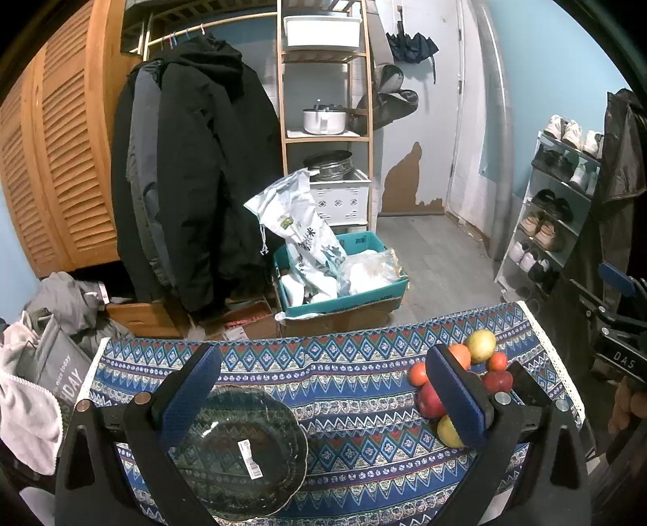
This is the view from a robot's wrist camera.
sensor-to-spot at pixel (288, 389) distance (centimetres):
42.3
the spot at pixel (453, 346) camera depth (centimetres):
43.2
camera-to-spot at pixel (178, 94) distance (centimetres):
40.1
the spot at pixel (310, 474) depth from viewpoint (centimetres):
28.8
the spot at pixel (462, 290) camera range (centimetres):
115.1
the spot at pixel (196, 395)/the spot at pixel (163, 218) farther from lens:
spot at pixel (163, 218)
